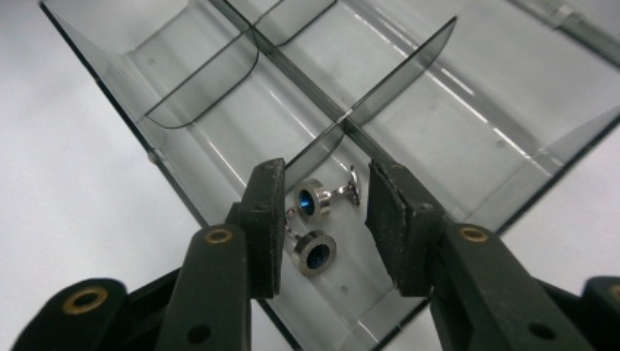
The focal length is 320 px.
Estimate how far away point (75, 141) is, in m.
0.17
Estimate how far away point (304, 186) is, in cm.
13.0
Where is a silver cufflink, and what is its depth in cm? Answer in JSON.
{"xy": [313, 198], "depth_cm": 12.8}
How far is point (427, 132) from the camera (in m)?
0.14
